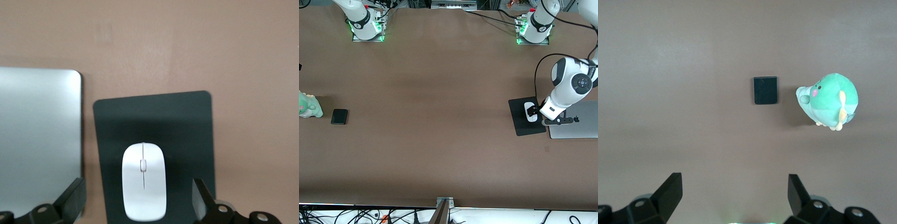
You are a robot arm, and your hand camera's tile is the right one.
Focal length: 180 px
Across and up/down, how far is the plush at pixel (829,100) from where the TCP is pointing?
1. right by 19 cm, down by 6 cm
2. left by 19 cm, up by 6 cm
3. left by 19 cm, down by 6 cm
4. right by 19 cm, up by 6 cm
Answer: 4
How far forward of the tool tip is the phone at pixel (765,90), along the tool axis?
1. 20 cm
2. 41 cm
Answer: 2
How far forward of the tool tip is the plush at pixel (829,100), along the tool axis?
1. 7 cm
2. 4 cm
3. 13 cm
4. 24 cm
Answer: 4
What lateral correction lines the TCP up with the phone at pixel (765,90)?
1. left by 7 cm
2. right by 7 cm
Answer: 2
